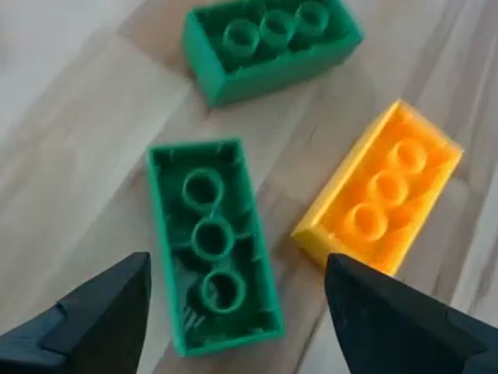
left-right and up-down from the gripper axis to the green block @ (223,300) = left by 0.5 centimetres / down by 1.6 centimetres
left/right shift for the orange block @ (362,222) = right by 4.3 centimetres
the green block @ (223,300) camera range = 12.6 centimetres
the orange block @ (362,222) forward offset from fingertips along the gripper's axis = 3.5 centimetres
